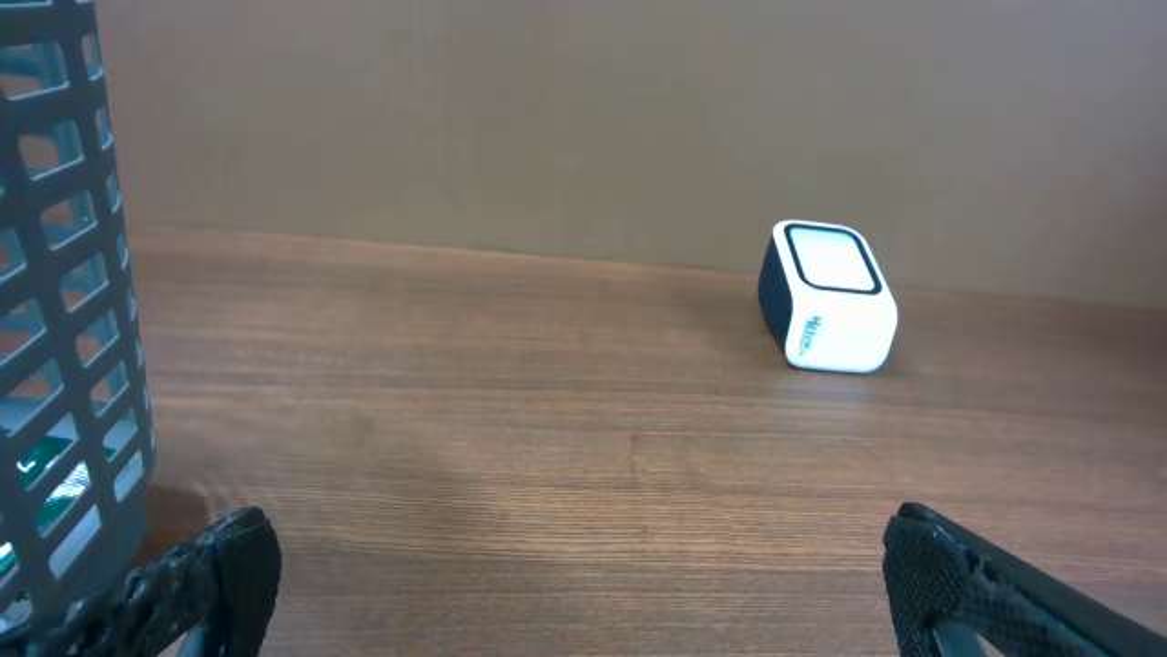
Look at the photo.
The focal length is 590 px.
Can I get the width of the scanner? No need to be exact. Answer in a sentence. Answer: It measures about 0.11 meters.
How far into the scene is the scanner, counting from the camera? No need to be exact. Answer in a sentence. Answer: The scanner sits about 0.47 meters away.
